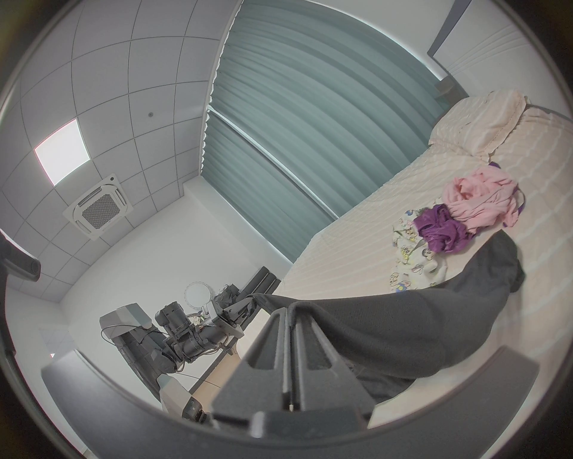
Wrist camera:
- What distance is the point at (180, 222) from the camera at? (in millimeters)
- 2800 millimeters.
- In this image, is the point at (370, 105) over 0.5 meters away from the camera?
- Yes.
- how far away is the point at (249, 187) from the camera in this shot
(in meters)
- 2.50 meters.
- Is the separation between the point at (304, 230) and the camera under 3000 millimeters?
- Yes.
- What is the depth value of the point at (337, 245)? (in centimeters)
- 104 centimeters.
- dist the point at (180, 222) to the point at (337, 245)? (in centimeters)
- 308 centimeters.
